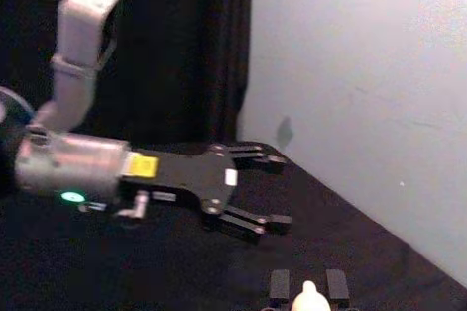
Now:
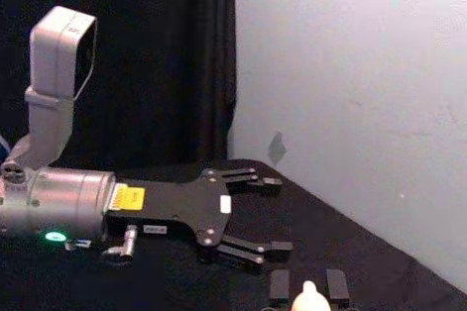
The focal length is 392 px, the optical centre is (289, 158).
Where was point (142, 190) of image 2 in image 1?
[154, 159]
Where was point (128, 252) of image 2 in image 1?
[137, 214]
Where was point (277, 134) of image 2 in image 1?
[285, 118]
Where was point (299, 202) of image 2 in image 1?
[303, 185]
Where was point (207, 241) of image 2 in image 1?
[212, 210]
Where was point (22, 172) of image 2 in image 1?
[45, 135]
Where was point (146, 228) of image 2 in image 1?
[155, 194]
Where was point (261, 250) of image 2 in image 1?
[262, 221]
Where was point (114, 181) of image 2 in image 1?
[128, 150]
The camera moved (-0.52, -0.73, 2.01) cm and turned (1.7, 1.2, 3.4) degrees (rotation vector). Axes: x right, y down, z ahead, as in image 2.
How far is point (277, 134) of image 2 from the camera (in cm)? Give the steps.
Same point in image 1: (285, 118)
Lens distortion: small
Without the rotation = (285, 118) rotated by (-1.7, -1.2, -3.4) degrees = (275, 130)
Shift in y = 130 - 134 = -4 px, too small to triangulate
Depth by eye ~ 81.4 cm
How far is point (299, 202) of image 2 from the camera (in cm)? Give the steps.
Same point in image 1: (303, 185)
Lens distortion: small
Without the rotation = (303, 185) rotated by (-1.7, -1.2, -3.4) degrees = (297, 196)
Shift in y = 196 - 202 = -6 px, too small to triangulate
Depth by eye ~ 67.9 cm
